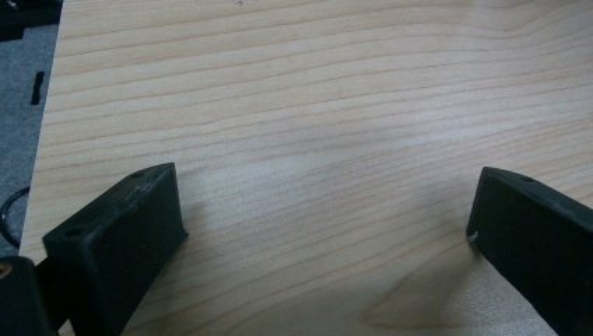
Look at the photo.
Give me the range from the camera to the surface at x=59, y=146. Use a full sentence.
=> The z-distance from the camera to the surface at x=59, y=146 is 0.11 metres.
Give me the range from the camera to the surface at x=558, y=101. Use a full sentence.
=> The z-distance from the camera to the surface at x=558, y=101 is 0.12 metres.
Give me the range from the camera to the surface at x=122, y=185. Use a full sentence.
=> The z-distance from the camera to the surface at x=122, y=185 is 0.07 metres.
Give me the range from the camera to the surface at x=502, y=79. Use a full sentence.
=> The z-distance from the camera to the surface at x=502, y=79 is 0.12 metres.
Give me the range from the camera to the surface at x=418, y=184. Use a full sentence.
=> The z-distance from the camera to the surface at x=418, y=184 is 0.10 metres.
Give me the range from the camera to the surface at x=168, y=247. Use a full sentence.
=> The z-distance from the camera to the surface at x=168, y=247 is 0.08 metres.
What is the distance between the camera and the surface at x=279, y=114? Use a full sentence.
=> From the lens, the surface at x=279, y=114 is about 0.11 metres away.
